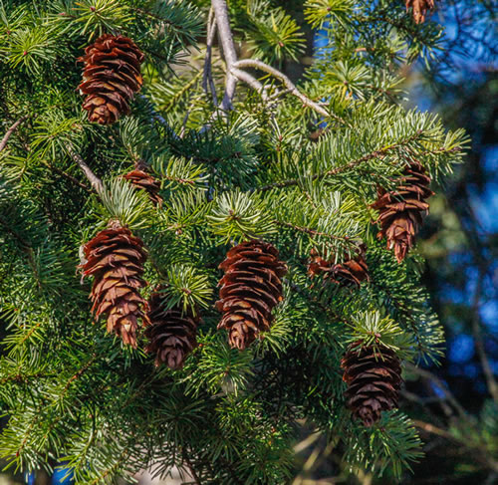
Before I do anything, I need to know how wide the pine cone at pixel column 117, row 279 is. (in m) 0.032 m
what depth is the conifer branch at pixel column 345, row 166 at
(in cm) 63.0 cm
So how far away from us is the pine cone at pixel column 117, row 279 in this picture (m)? 0.536 m
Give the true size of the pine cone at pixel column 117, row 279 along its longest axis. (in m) 0.068 m
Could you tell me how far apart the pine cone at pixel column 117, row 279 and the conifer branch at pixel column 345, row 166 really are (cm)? 18.2 cm
